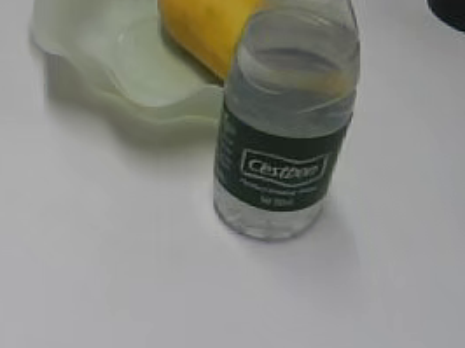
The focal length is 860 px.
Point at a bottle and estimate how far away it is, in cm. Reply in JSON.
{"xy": [294, 70], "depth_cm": 38.8}
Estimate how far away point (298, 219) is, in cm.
45.5
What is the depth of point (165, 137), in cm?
51.8
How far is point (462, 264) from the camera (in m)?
0.459
